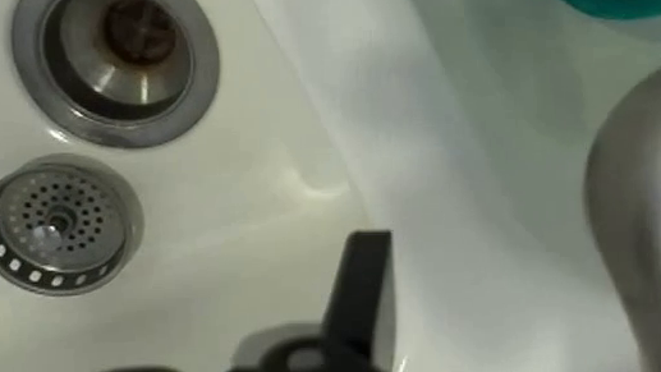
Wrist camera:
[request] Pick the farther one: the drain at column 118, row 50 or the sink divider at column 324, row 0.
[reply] The farther one is the drain.
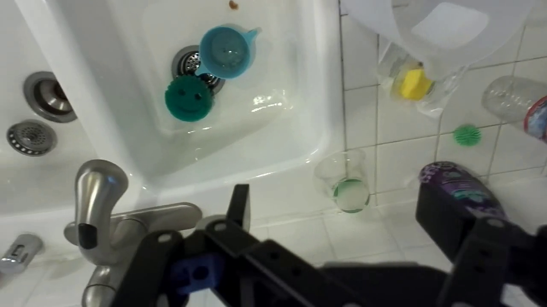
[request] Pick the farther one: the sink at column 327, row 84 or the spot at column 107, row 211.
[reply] The farther one is the sink at column 327, row 84.
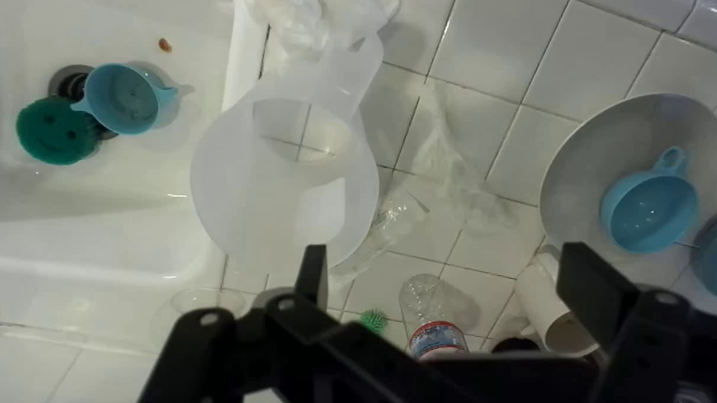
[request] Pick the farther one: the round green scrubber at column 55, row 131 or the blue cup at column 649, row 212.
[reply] The farther one is the round green scrubber.
